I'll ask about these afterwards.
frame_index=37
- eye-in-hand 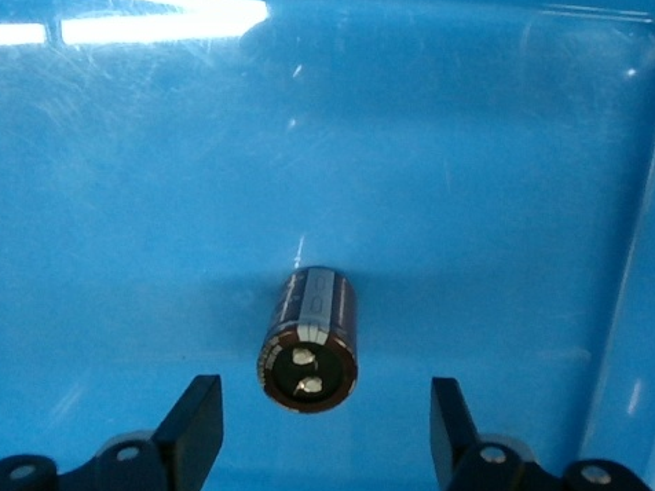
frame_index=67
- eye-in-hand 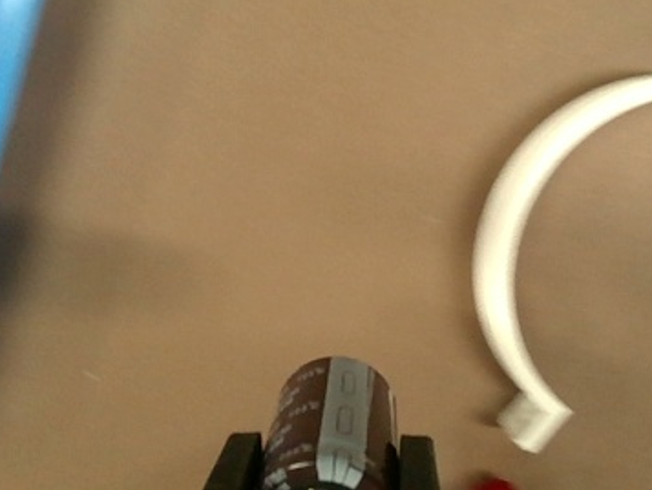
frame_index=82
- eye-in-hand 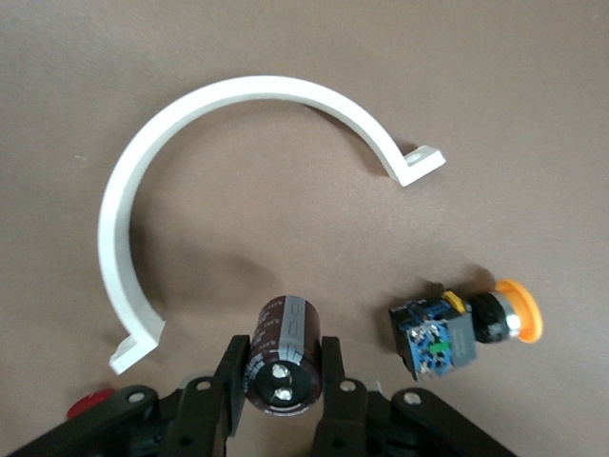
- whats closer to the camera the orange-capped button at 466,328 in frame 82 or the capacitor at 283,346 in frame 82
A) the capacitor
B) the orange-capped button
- A
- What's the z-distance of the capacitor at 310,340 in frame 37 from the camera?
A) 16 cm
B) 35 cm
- A
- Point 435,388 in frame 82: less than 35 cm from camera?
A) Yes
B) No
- A
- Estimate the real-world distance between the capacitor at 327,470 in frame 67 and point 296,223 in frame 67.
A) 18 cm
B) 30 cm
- A
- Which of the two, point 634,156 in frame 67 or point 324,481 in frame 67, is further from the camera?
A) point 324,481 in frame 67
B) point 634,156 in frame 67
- B
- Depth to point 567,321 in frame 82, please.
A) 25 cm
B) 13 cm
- A
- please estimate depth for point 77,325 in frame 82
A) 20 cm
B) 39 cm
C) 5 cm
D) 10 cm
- A
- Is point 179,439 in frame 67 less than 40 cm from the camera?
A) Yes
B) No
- A
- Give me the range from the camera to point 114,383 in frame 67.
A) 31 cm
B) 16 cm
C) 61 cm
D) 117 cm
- A
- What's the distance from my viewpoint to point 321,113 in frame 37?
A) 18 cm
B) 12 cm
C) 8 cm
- A
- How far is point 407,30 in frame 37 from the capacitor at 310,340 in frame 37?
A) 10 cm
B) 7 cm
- A
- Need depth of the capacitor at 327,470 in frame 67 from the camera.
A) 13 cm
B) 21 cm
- A
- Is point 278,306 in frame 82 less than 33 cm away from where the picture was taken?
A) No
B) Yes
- B
